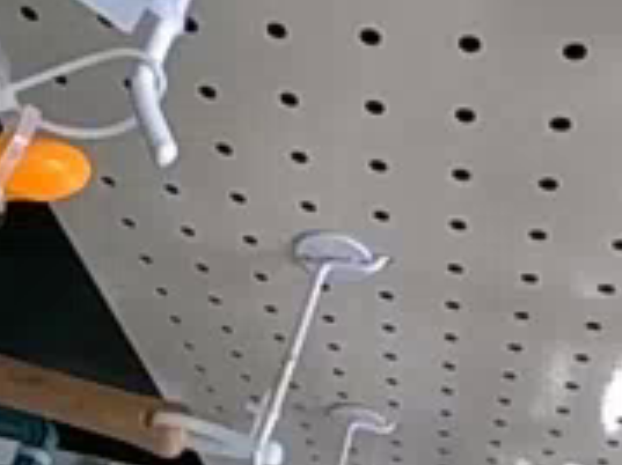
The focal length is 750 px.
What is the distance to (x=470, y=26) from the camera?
0.683ft

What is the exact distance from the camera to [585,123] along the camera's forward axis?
22.7cm

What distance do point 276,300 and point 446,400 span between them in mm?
116

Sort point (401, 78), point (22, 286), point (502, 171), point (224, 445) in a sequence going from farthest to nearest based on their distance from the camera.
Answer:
point (22, 286), point (224, 445), point (502, 171), point (401, 78)

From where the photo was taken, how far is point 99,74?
262 millimetres

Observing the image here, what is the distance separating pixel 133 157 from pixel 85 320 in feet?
1.057

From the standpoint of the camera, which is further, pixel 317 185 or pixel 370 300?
pixel 370 300

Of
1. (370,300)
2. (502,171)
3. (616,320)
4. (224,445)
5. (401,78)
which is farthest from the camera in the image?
(370,300)

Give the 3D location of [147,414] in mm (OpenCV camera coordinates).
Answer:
(-60, 67, 282)

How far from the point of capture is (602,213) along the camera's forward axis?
0.259 m

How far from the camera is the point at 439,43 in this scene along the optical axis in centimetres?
21.5

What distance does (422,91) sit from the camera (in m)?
0.233

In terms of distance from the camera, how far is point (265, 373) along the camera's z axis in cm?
43.7

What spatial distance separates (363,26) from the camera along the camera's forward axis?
0.217 meters

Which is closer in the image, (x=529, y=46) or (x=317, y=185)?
(x=529, y=46)

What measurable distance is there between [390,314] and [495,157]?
4.75 inches

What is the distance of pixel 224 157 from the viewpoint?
0.934ft

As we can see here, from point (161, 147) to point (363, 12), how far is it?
11.3cm

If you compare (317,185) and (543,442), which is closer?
(317,185)

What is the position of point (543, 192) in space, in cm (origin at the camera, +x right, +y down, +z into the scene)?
(8.0, -1.4, 25.7)

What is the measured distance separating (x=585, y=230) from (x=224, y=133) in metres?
0.134

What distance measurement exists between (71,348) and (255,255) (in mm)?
363

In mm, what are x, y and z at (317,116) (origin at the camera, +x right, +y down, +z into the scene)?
(2, -40, 253)
